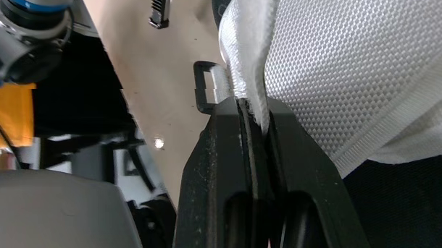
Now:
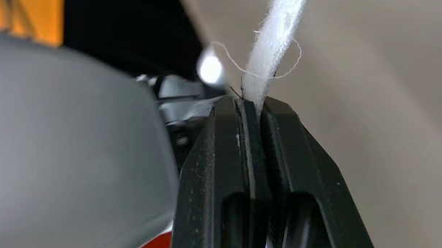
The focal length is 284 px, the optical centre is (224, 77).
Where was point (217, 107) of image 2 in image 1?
on the gripper
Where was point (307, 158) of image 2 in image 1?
on the gripper
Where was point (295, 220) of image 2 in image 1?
on the gripper
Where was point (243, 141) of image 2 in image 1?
on the gripper
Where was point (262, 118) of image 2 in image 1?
on the gripper
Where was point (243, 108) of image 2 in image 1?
on the gripper
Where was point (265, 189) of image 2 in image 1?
on the gripper
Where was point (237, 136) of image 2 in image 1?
on the gripper
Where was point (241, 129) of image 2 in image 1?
on the gripper
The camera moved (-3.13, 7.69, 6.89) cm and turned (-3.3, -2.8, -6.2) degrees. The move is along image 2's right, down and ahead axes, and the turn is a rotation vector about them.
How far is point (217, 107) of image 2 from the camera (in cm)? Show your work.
Same point in image 1: it moves with the camera, so can't triangulate
Estimated depth ≈ 7.6 cm
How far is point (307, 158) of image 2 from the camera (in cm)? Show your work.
Same point in image 1: it moves with the camera, so can't triangulate
Estimated depth ≈ 6.2 cm
